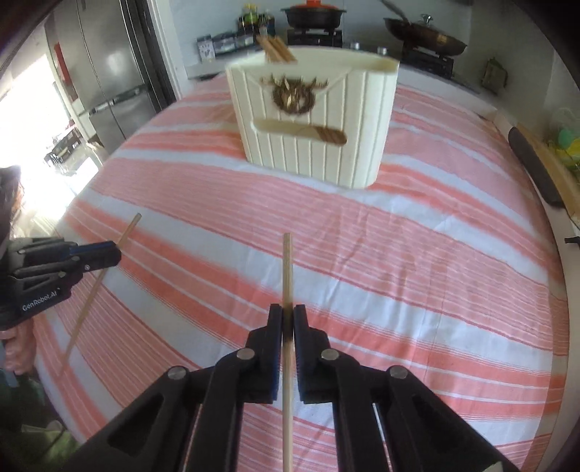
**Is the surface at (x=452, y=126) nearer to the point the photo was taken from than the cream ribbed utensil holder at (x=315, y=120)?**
No

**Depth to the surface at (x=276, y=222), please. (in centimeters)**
20.3

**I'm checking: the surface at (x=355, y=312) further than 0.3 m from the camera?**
No

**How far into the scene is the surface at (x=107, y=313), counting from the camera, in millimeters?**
167

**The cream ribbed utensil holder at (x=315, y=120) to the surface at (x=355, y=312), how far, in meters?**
0.161

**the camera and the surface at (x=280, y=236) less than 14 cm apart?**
No

